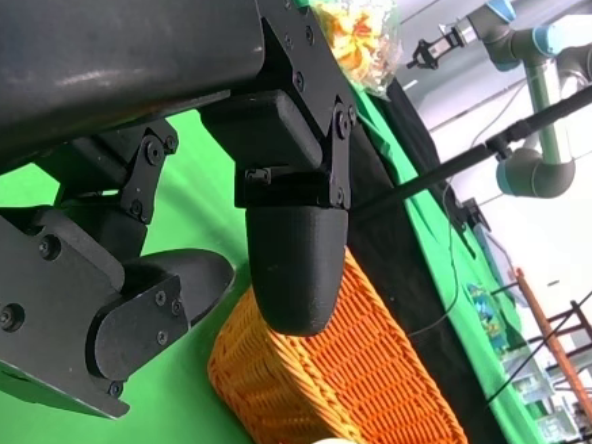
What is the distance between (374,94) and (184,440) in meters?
0.853

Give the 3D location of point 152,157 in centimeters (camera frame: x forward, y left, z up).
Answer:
(14.1, 3.8, 1.7)

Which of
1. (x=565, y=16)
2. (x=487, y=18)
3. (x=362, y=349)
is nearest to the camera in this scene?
(x=362, y=349)

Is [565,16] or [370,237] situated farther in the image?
[565,16]

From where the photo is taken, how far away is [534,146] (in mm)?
1571

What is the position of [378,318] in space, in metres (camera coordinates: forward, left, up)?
(0.485, -0.074, -0.088)

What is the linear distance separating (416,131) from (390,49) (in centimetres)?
41.2

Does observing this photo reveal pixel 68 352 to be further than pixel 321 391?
No

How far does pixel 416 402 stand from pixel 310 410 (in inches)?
8.22

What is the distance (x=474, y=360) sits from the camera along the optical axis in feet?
3.140

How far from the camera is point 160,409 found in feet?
1.028

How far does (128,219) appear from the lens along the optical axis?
0.428 ft

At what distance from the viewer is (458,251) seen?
3.710 ft

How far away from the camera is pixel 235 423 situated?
1.203 feet

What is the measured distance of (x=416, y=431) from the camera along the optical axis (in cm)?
48.8

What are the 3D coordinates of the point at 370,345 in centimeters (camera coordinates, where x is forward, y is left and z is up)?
(48.7, -6.7, -11.3)

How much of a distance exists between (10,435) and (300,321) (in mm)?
172

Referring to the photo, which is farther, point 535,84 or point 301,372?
point 535,84

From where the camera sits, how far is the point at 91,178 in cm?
12.8

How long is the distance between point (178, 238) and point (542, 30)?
1.252m

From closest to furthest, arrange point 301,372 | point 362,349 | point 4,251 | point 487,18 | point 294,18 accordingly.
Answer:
1. point 4,251
2. point 294,18
3. point 301,372
4. point 362,349
5. point 487,18

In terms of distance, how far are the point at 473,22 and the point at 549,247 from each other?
3.419 feet

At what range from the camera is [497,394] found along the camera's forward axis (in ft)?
3.180
